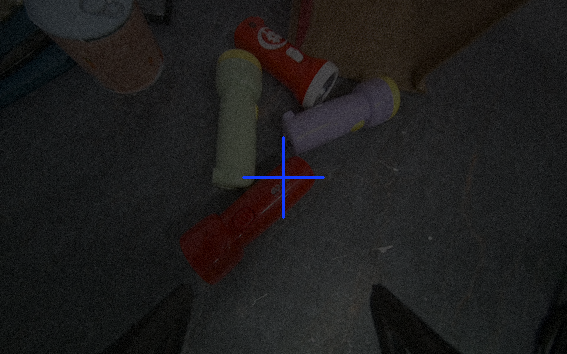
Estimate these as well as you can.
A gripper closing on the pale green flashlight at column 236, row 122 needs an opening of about 35 mm.
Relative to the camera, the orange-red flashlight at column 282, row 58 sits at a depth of 203 mm.
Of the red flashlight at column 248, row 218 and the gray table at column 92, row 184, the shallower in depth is the red flashlight.
